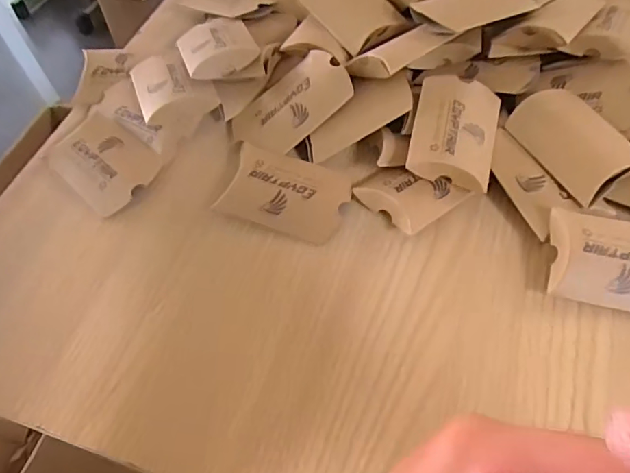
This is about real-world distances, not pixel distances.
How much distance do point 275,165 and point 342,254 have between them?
8.1 cm

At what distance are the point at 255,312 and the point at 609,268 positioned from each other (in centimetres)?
21.4

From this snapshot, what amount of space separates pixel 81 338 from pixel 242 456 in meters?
0.127

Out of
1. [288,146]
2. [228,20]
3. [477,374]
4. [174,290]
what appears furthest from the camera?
[228,20]

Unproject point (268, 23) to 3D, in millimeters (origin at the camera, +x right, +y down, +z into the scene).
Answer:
(-43, -195, 465)

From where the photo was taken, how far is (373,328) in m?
0.308

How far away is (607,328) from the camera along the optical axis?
0.978ft

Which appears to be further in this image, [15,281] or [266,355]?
[15,281]

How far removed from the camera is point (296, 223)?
1.122 feet

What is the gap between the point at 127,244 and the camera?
0.347 metres

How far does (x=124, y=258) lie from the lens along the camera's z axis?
1.120 ft

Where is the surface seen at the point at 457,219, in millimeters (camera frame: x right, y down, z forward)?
(97, -12, 344)

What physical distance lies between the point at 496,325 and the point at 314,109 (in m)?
0.193

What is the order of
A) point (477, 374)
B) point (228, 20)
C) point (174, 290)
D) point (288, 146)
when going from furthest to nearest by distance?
point (228, 20)
point (288, 146)
point (174, 290)
point (477, 374)

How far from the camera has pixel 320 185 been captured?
35.2 centimetres

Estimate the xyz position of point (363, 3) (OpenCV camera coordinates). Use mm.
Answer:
(40, -188, 410)

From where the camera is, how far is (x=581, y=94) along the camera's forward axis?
359 mm

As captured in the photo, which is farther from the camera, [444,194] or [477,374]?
[444,194]

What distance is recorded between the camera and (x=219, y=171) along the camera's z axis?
37.9 centimetres

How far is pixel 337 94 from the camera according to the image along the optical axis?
1.205ft

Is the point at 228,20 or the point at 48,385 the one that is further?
the point at 228,20

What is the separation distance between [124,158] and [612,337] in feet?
1.122

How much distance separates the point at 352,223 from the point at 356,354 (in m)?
0.089
